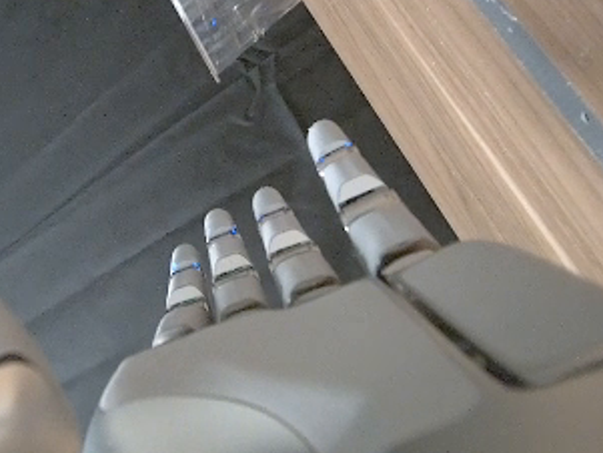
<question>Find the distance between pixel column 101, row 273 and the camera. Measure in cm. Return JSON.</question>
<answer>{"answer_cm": 50.8}</answer>
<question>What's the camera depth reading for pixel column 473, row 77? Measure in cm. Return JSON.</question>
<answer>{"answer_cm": 29.0}</answer>
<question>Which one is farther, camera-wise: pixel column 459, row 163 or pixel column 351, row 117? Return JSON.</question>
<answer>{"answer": "pixel column 351, row 117"}</answer>
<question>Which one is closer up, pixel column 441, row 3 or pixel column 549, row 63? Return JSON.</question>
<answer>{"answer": "pixel column 549, row 63"}</answer>
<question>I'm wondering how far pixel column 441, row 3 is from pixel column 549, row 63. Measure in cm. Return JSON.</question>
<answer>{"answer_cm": 7.1}</answer>
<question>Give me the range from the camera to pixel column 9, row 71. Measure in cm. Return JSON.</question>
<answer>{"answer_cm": 55.2}</answer>
